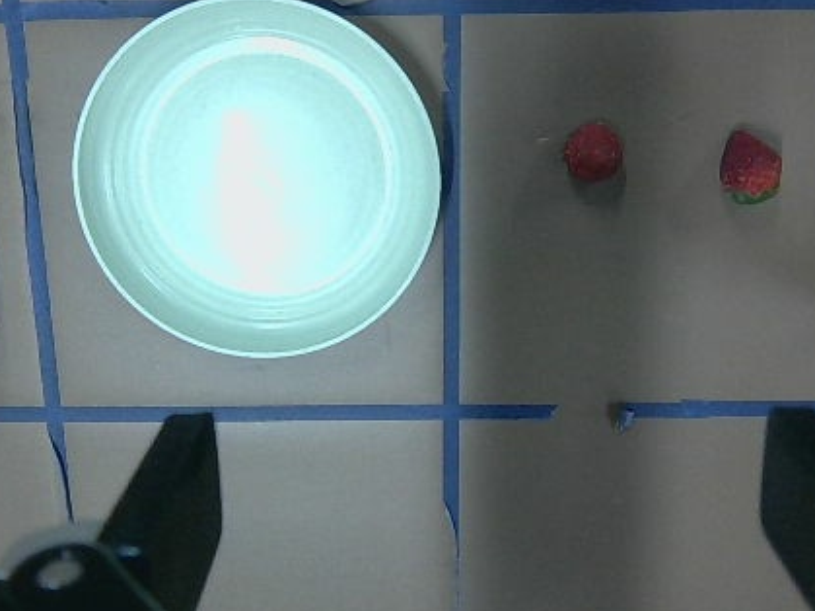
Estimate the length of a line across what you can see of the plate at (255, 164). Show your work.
True size: about 19.5 cm
Edge pixels: (72, 176), (438, 176)
Size in pixels = 438 - 72 = 366 px
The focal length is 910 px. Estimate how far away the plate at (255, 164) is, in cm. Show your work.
Distance from the camera = focal length * true size / size in pixels = 910 * 19.5 / 366 = 48.5 cm
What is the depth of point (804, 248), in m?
0.52
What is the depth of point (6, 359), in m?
0.53
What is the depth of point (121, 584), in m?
0.10
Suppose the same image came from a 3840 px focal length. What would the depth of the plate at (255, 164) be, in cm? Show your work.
Distance from the camera = focal length * true size / size in pixels = 3840 * 19.5 / 366 = 204.6 cm
